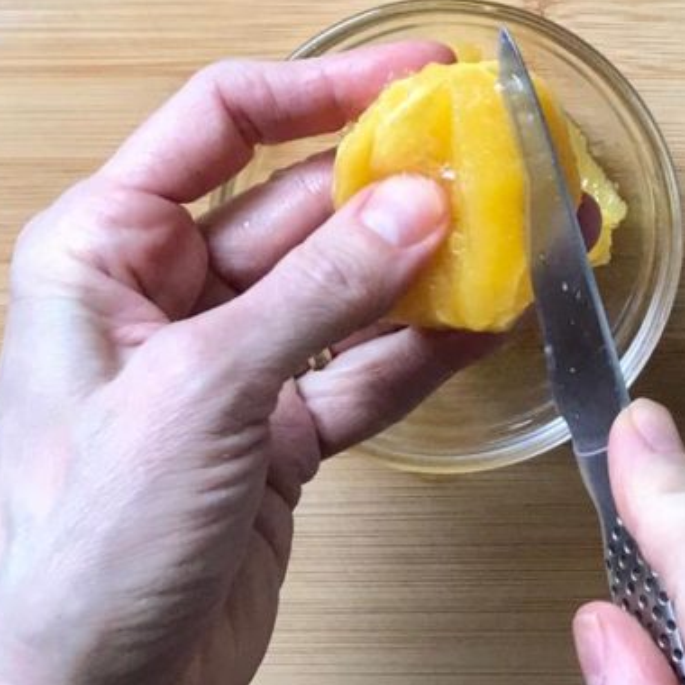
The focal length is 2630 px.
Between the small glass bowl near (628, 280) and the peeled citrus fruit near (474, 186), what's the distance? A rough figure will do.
8 centimetres
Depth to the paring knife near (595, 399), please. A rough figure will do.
55 centimetres
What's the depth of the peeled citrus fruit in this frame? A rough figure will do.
55 centimetres
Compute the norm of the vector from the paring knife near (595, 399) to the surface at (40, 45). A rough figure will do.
17 centimetres
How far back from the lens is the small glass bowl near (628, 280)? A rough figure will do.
61 centimetres
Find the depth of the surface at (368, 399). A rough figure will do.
59 centimetres
